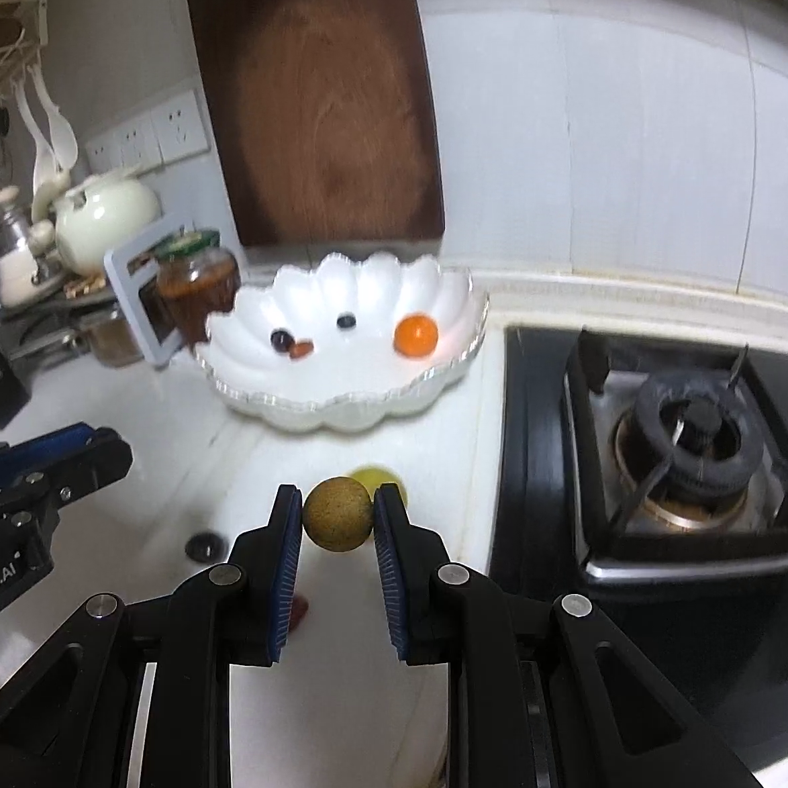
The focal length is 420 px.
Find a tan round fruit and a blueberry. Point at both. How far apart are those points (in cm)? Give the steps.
Tan round fruit: at (336, 515), depth ≈ 11.3 cm
Blueberry: at (280, 339), depth ≈ 44.8 cm
Gap in the image plane ≈ 10.5 cm
Depth gap = 44.8 - 11.3 = 33.5 cm
Distance = √(gap in the image plane² + depth gap²) = √(10.5² + 33.5²) = 35.1 cm
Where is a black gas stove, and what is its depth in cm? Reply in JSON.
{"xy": [672, 463], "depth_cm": 19.6}
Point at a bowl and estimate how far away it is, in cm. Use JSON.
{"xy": [351, 381], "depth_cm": 40.3}
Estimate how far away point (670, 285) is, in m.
0.376
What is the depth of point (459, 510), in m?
0.272
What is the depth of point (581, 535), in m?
0.214
